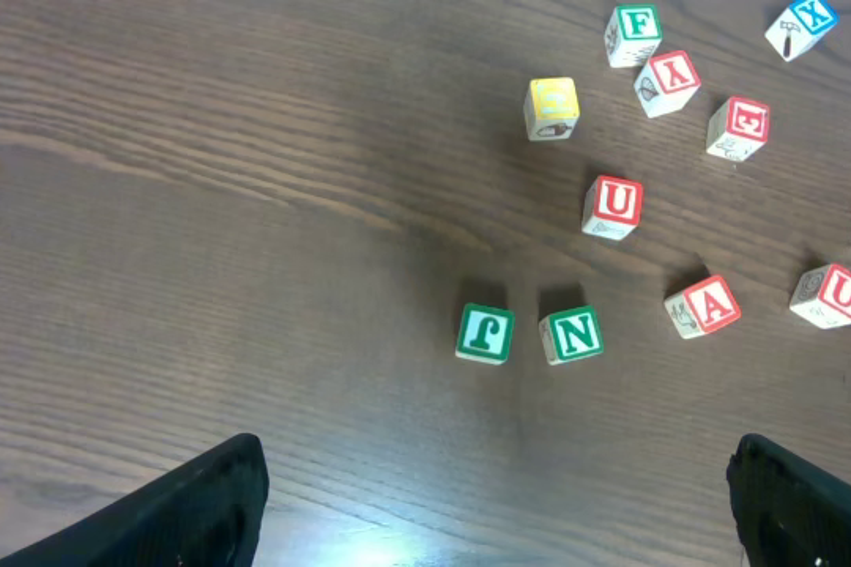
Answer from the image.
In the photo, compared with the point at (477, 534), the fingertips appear higher.
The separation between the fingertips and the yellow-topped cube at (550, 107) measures 29.7 centimetres.
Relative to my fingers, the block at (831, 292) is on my right.
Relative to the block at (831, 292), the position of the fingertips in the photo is lower.
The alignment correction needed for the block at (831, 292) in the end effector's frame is 22.2 centimetres right and 7.8 centimetres down.
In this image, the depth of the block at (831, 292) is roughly 33.2 centimetres.
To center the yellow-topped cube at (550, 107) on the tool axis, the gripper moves 3.9 centimetres right and 2.7 centimetres up.
